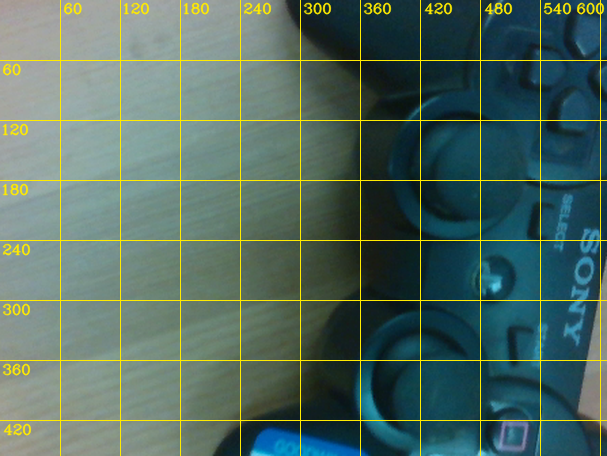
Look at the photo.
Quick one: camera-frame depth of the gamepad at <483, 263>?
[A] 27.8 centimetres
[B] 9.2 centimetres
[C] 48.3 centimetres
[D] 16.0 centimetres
D

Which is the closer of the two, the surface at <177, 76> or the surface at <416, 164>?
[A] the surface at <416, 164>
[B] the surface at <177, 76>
A

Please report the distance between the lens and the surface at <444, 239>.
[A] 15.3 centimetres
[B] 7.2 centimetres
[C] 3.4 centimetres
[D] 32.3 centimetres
A

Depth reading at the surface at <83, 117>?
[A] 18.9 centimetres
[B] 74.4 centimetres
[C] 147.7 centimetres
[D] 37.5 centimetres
A

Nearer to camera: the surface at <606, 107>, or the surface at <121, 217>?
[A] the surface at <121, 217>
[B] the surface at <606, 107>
B

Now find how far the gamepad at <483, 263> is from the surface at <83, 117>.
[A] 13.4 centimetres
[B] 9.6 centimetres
B

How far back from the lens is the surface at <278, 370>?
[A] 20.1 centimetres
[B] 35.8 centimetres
A

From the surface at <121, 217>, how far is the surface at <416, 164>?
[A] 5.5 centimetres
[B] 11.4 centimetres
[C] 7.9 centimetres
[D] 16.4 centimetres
C

